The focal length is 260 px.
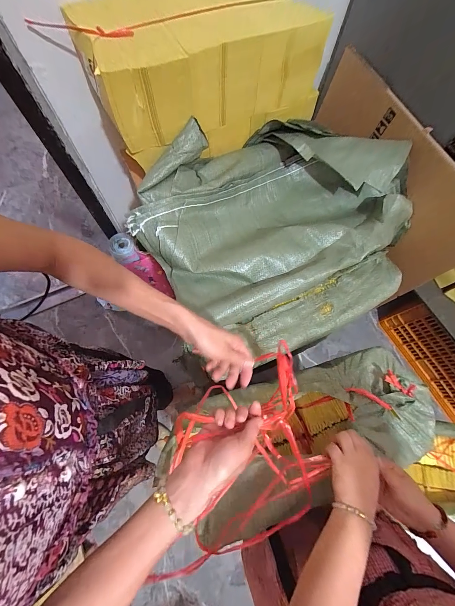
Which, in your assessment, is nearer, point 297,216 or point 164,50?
point 164,50

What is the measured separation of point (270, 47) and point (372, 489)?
759mm

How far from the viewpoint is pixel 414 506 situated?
0.41 metres

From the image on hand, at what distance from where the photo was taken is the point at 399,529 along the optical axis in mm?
479

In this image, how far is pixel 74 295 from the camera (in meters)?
1.42

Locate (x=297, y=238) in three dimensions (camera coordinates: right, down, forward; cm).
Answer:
(17.1, -15.6, 62.7)

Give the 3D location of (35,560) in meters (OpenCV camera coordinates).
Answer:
(-0.161, 0.216, 0.218)

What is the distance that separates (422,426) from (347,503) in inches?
11.65

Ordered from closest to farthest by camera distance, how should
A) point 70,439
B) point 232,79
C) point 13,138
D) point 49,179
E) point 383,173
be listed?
1. point 70,439
2. point 232,79
3. point 383,173
4. point 49,179
5. point 13,138

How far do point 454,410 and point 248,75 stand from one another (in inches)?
62.17

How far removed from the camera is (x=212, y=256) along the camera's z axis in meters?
0.63

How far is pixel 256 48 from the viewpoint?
0.46 m

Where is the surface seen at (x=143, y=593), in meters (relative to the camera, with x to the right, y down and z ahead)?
(-0.330, 1.146, 1.023)

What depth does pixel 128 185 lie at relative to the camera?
0.88 meters

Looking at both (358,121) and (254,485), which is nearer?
(254,485)

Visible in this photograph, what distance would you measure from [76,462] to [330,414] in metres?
0.48

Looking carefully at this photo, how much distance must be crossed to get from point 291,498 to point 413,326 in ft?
3.67

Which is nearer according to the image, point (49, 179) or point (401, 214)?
point (401, 214)

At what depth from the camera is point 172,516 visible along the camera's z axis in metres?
0.28

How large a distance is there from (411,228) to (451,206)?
0.343 feet

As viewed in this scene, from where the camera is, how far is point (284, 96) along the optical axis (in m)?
0.69

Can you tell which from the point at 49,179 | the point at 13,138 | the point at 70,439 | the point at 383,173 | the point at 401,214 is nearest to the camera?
the point at 70,439

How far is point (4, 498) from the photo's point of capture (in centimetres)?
19.3
